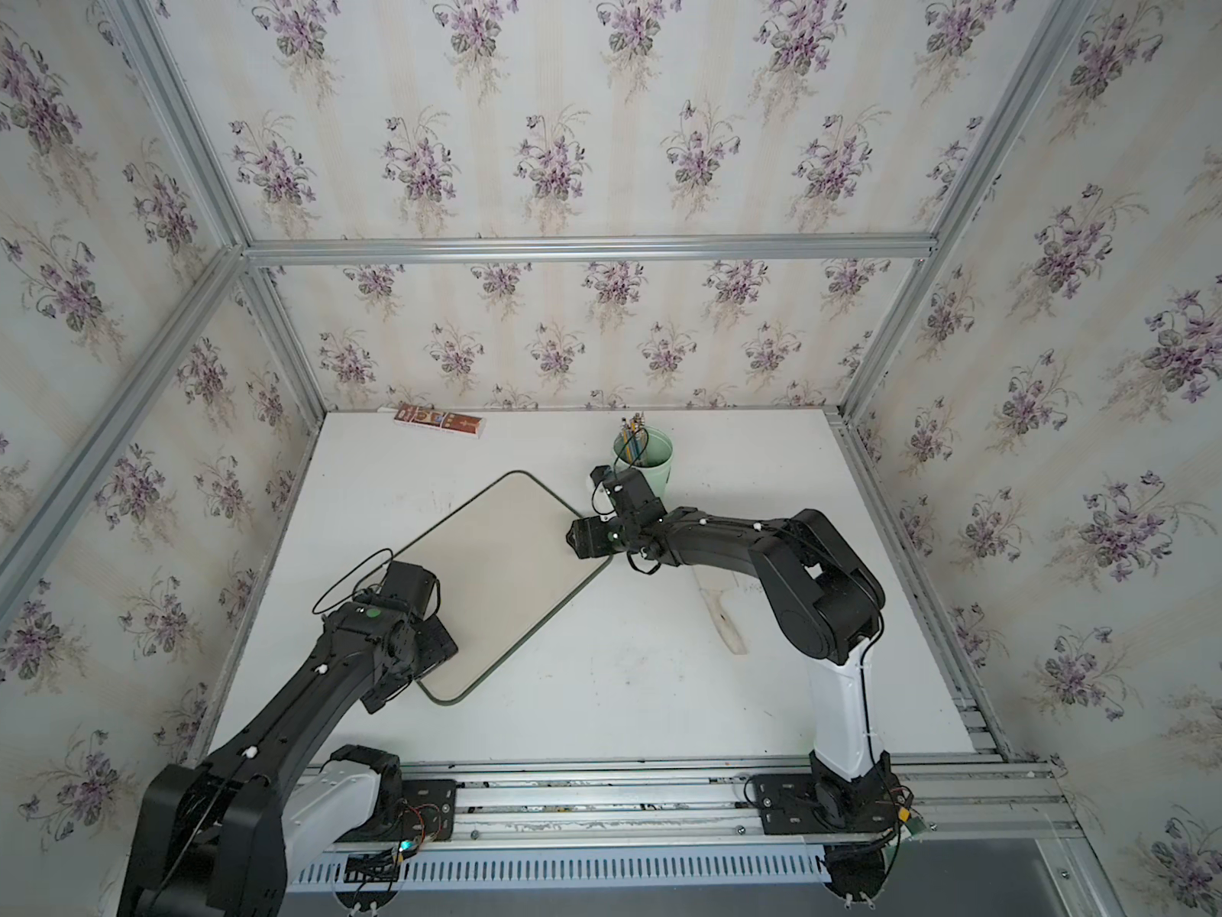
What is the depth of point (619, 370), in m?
1.20
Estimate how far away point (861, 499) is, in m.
1.09
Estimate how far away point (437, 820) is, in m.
0.73
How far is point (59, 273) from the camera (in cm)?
64.0
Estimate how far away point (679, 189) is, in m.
0.93
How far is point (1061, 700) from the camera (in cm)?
77.2
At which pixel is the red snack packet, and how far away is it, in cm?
(407, 414), 120.5 cm
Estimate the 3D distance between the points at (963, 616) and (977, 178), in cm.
71.0
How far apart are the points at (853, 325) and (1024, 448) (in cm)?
39.4
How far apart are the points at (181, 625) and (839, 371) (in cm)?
130.4
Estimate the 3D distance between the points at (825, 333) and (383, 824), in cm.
112.1
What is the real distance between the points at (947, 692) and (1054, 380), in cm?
48.7
